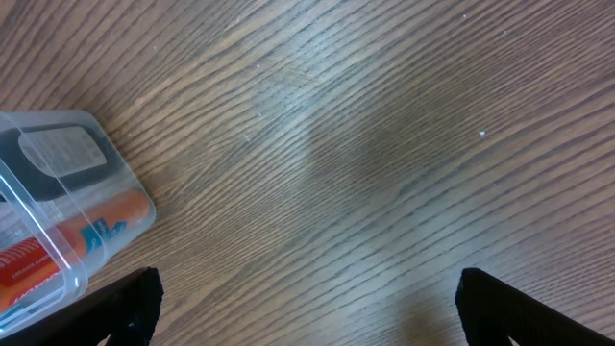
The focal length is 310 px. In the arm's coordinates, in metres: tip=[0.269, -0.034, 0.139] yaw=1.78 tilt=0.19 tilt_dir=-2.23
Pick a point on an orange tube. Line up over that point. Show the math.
Orange tube: pixel (29, 268)
Going straight down, the gripper lands at: (330, 163)
Gap right in the image ≈ -0.154 m
Gap up in the image ≈ -0.036 m
Image right, in the arm's axes = (cos(yaw), sin(yaw)) = (cos(1.78), sin(1.78)) = (-0.208, 0.978)
Image up, in the arm's axes = (-sin(yaw), cos(yaw)) = (-0.978, -0.208)
Move = gap right × image right + gap up × image up = -0.154 × (-0.208, 0.978) + (-0.036) × (-0.978, -0.208) = (0.067, -0.143) m
New position = tip + move = (0.269, -0.034) + (0.067, -0.143) = (0.336, -0.177) m
Distance to move = √(0.067² + (-0.143)²) = 0.158 m
Lined up already (within 0.02 m)? 0.158 ≥ 0.02, so no
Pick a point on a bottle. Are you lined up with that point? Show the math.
Bottle: pixel (54, 154)
Going straight down, the gripper lands at: (330, 163)
Gap right in the image ≈ -0.180 m
Gap up in the image ≈ 0.014 m
Image right, in the arm's axes = (cos(yaw), sin(yaw)) = (cos(1.78), sin(1.78)) = (-0.208, 0.978)
Image up, in the arm's axes = (-sin(yaw), cos(yaw)) = (-0.978, -0.208)
Move = gap right × image right + gap up × image up = -0.180 × (-0.208, 0.978) + 0.014 × (-0.978, -0.208) = (0.024, -0.179) m
New position = tip + move = (0.269, -0.034) + (0.024, -0.179) = (0.293, -0.213) m
Distance to move = √(0.024² + (-0.179)²) = 0.181 m
Lined up (within 0.02 m)? 0.181 ≥ 0.02, so no
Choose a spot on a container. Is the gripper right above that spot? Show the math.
Container: pixel (78, 210)
Going straight down, the gripper lands at: (330, 163)
Gap right in the image ≈ -0.156 m
Gap up in the image ≈ -0.019 m
Image right, in the arm's axes = (cos(yaw), sin(yaw)) = (cos(1.78), sin(1.78)) = (-0.208, 0.978)
Image up, in the arm's axes = (-sin(yaw), cos(yaw)) = (-0.978, -0.208)
Move = gap right × image right + gap up × image up = -0.156 × (-0.208, 0.978) + (-0.019) × (-0.978, -0.208) = (0.051, -0.149) m
New position = tip + move = (0.269, -0.034) + (0.051, -0.149) = (0.320, -0.183) m
Distance to move = √(0.051² + (-0.149)²) = 0.157 m
Lined up (within 0.02 m)? 0.157 ≥ 0.02, so no
